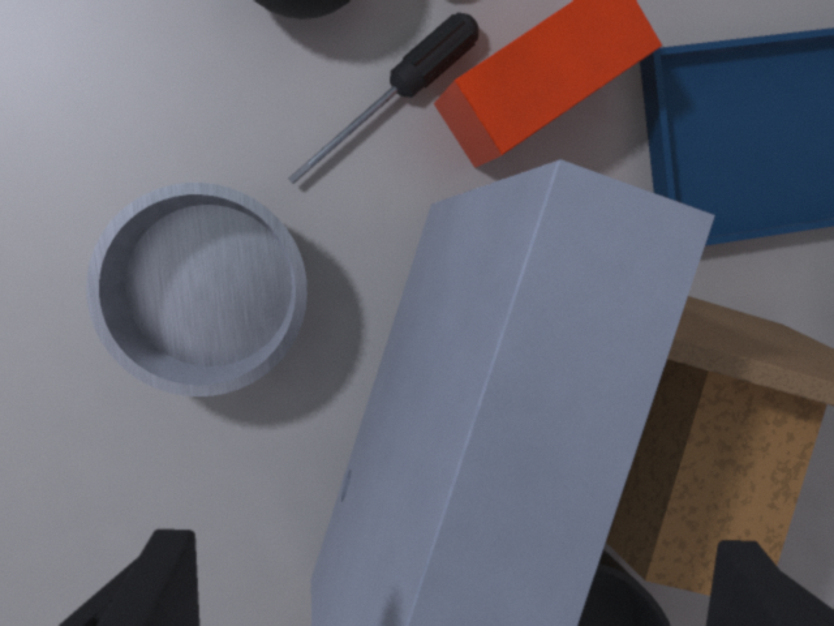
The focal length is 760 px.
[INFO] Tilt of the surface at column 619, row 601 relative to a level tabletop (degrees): 0°
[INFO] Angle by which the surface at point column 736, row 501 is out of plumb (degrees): 90°
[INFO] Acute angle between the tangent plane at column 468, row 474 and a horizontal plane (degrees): 0°
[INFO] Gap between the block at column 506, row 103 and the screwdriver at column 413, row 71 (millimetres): 6 millimetres
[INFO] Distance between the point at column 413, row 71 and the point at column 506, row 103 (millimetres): 47 millimetres
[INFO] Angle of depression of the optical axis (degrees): 80°
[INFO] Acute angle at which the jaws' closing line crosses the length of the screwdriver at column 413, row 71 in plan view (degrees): 43°
